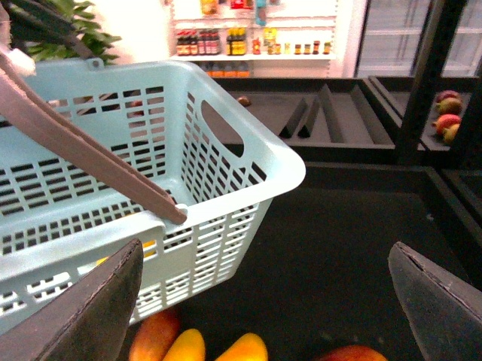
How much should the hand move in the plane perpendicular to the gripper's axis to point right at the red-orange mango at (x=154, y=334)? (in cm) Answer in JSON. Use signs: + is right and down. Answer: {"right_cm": -10.4, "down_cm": 23.9}
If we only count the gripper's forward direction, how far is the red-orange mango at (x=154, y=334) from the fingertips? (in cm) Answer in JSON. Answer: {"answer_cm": 12.6}
